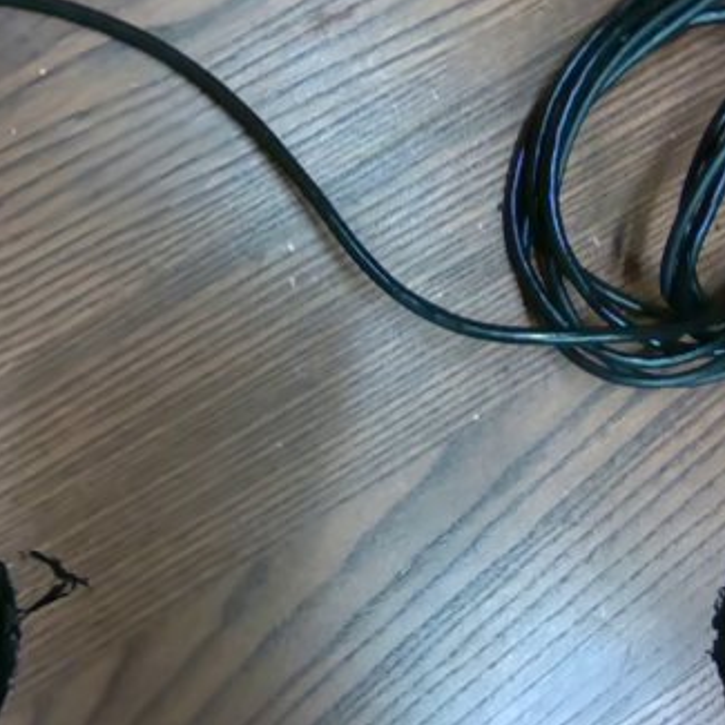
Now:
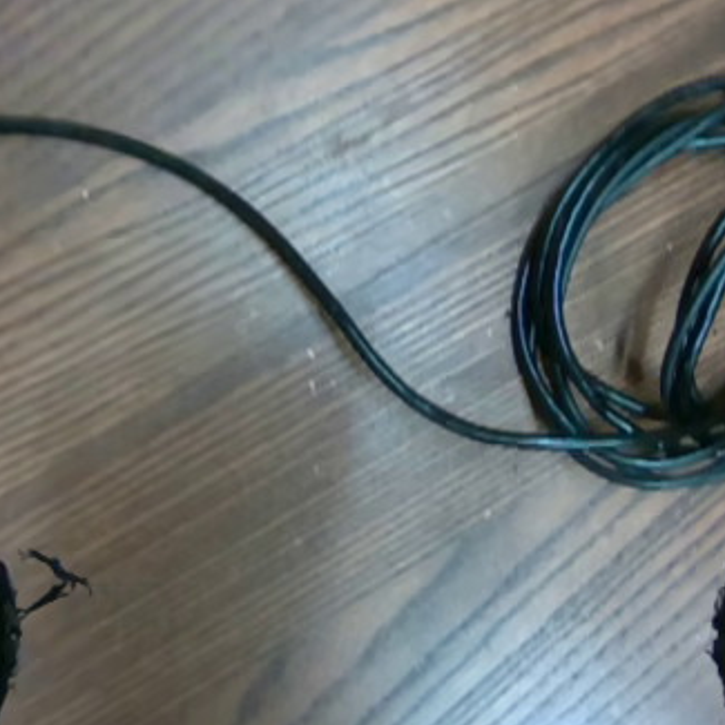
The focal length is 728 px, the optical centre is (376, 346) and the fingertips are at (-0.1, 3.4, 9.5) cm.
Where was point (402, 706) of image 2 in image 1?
[388, 610]
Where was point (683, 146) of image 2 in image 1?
[692, 19]
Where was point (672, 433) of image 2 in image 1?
[670, 331]
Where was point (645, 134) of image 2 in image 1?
[652, 7]
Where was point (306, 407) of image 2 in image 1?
[287, 304]
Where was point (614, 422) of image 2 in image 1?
[611, 320]
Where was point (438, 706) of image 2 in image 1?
[424, 610]
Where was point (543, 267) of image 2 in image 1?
[539, 155]
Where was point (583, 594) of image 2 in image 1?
[573, 498]
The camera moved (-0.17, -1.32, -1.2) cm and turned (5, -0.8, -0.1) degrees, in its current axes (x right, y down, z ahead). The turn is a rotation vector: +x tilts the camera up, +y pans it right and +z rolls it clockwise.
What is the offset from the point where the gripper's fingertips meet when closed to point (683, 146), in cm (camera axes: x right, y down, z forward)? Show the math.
Same point in image 1: (692, 19)
Lens distortion: small
With the camera's turn undone = (692, 19) rotated by (-5, 0.8, 0.1) degrees = (694, 91)
Parallax in y = 91 − 146 = -55 px
Pixels from centre = 91 − 346 = -255 px
Depth = (focal length × move down − pixels from centre × move ahead) ÷ parallax = (728 × (-1.32) − (-255) × (-1.2)) ÷ (-55) = (-960.96 − 306) ÷ (-55) = -1266.96 ÷ (-55) = 23.0 cm
Right of the camera = (x − centre x) × depth ÷ focal length = (683 − 376) × 23.0 ÷ 728 = 9.7 cm
Down from the camera = (y − centre y) × depth ÷ focal length = (146 − 346) × 23.0 ÷ 728 = -6.3 cm
From the fingertips = (right, down, depth) − fingertips = (9.7, -6.3, 23.0) − (-0.1, 3.4, 9.5) = (9.8, -9.7, 13.5) cm
Between the fingers? no
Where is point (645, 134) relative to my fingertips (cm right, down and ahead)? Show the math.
Same point in image 1: (652, 7)
Lens distortion: small
With the camera's turn undone = (652, 7) rotated by (-5, 0.8, 0.1) degrees = (654, 80)
Parallax in y = 80 − 134 = -54 px
Pixels from centre = 80 − 346 = -266 px
Depth = (focal length × move down − pixels from centre × move ahead) ÷ parallax = (728 × (-1.32) − (-266) × (-1.2)) ÷ (-54) = (-960.96 − 319.2) ÷ (-54) = -1280.16 ÷ (-54) = 23.7 cm
Right of the camera = (x − centre x) × depth ÷ focal length = (645 − 376) × 23.7 ÷ 728 = 8.8 cm
Down from the camera = (y − centre y) × depth ÷ focal length = (134 − 346) × 23.7 ÷ 728 = -6.9 cm
From the fingertips = (right, down, depth) − fingertips = (8.8, -6.9, 23.7) − (-0.1, 3.4, 9.5) = (8.9, -10.3, 14.2) cm
Between the fingers? no
